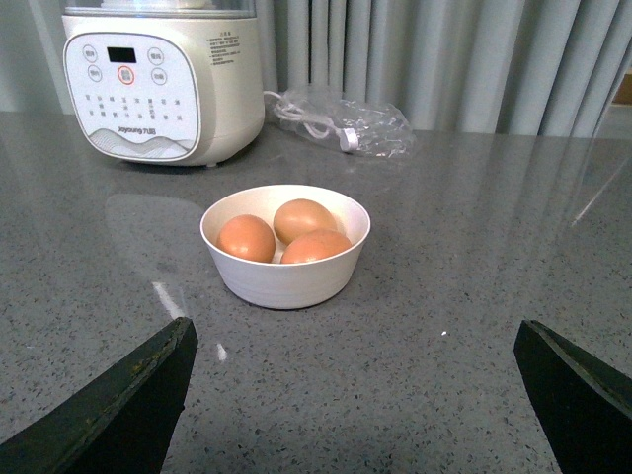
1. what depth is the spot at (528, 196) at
44.6cm
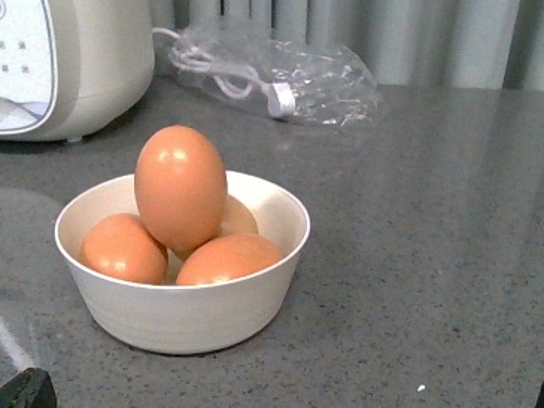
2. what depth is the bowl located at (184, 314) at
24.2cm
